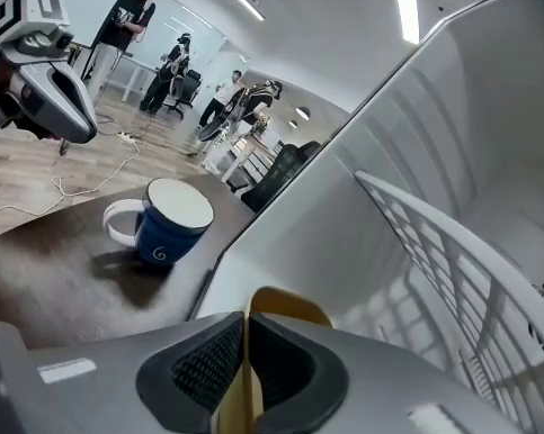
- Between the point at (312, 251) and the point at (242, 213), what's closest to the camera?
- the point at (312, 251)
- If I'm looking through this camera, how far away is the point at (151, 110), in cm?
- 238.0 centimeters
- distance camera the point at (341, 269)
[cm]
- 20.4 centimeters
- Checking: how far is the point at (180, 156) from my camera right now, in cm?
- 207.0 centimeters
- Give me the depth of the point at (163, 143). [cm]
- 199.0 centimeters
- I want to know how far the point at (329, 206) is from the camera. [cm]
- 17.4 centimeters
